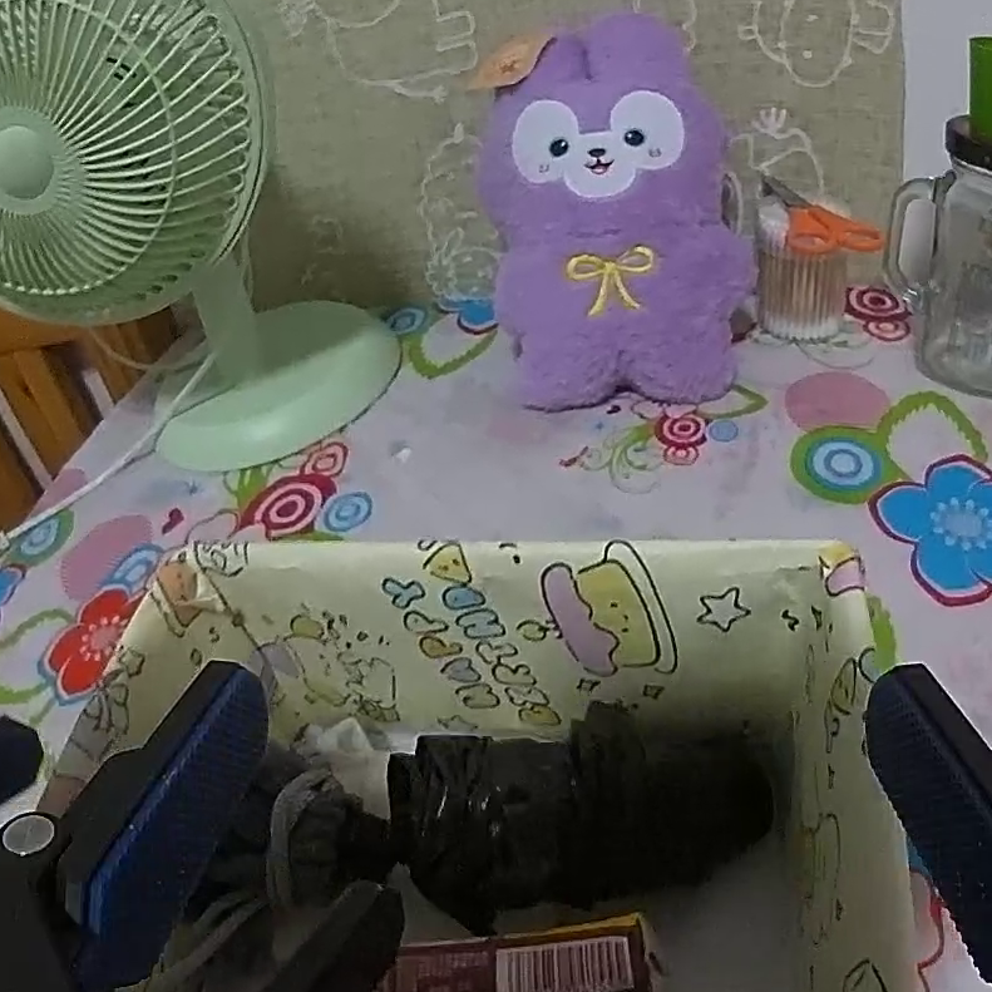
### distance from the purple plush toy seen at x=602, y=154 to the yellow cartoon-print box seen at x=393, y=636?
~270 mm.

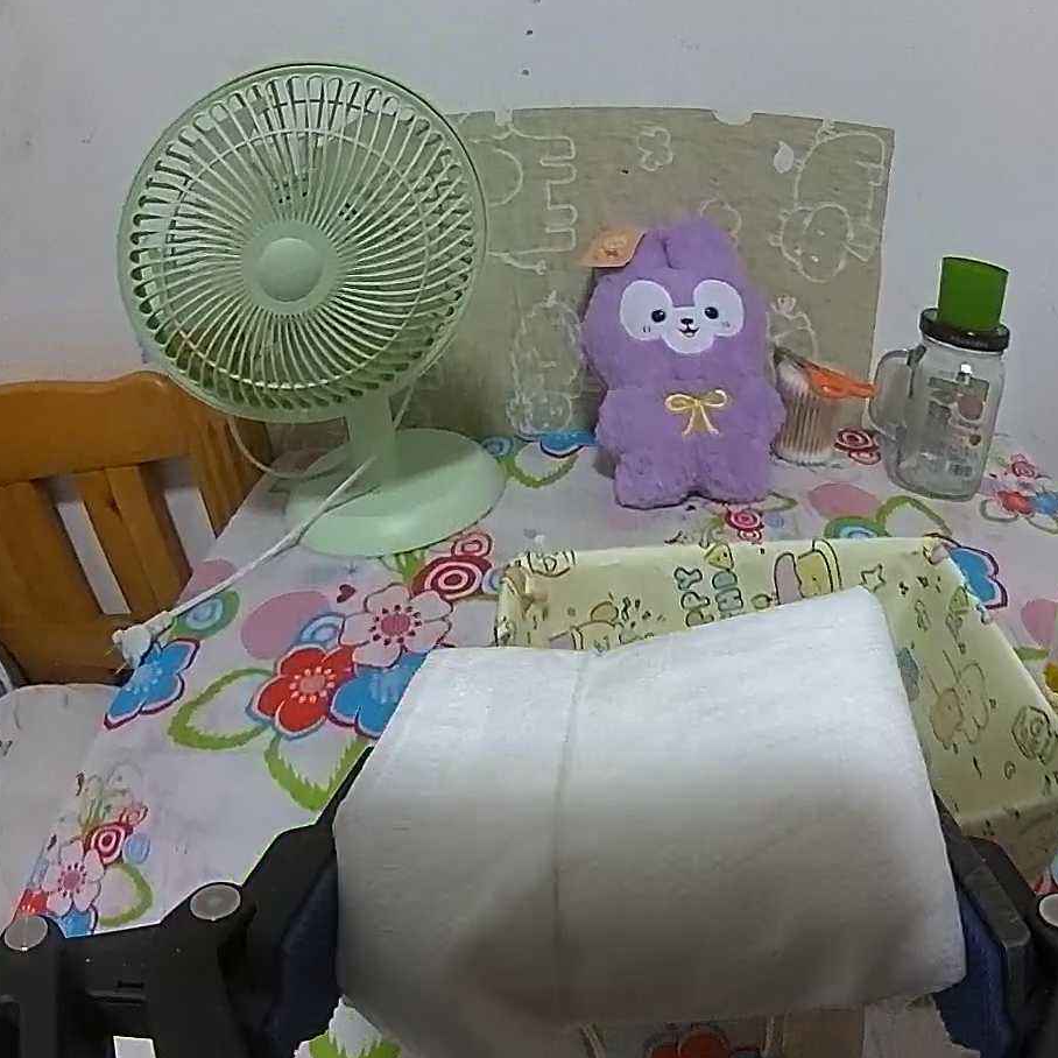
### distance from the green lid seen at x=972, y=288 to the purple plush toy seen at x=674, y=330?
~225 mm.

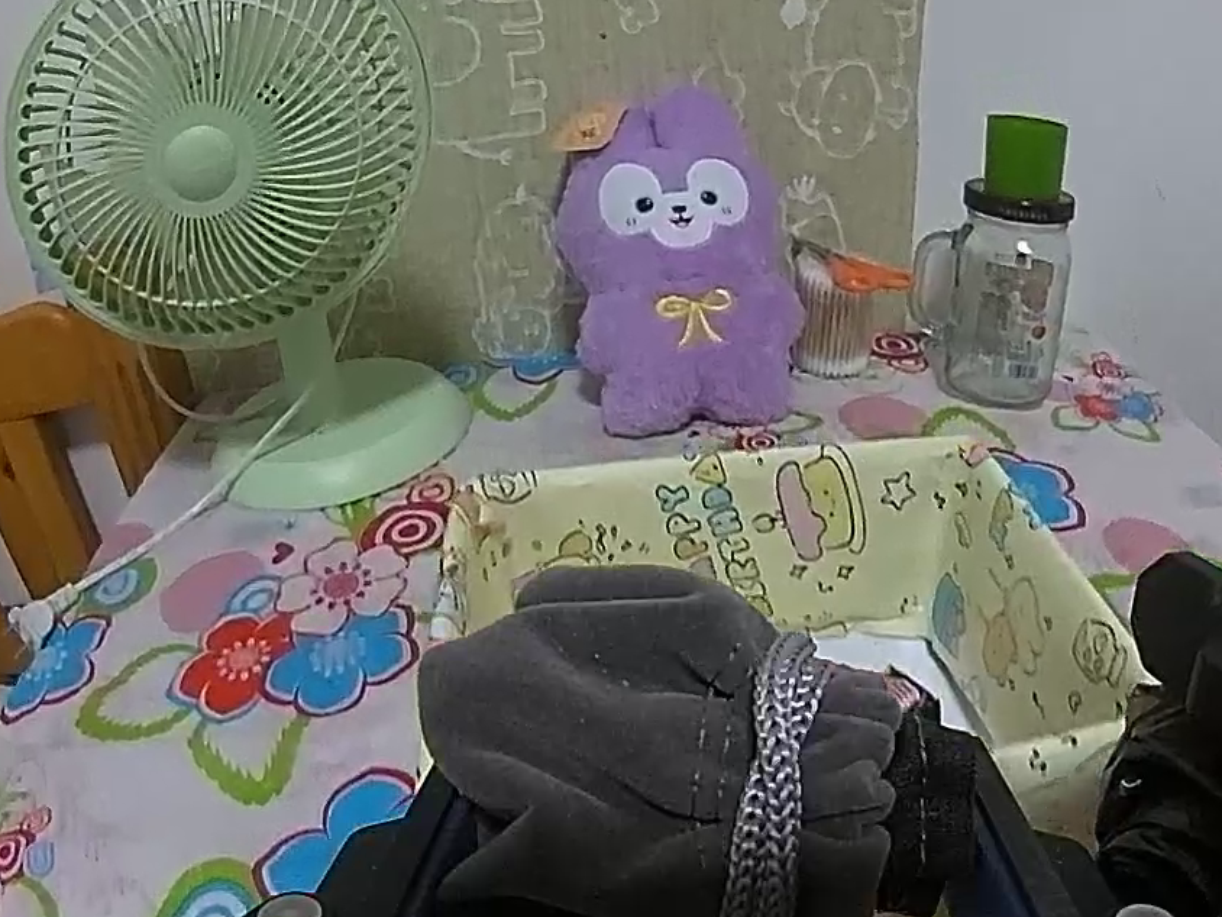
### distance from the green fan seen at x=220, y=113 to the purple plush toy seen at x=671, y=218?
~272 mm.

